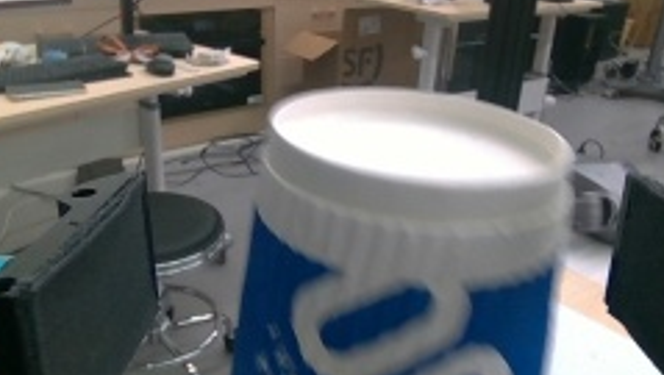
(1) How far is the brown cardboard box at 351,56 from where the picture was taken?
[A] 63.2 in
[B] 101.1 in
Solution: [B]
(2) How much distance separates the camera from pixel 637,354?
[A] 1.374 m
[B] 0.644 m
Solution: [B]
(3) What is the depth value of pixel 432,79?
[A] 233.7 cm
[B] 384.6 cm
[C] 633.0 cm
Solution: [A]
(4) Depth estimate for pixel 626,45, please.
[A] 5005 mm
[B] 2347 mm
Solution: [A]
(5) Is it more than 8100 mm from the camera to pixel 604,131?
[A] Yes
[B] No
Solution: [B]
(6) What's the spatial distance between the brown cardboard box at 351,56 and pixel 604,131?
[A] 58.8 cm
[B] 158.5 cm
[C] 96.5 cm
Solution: [B]
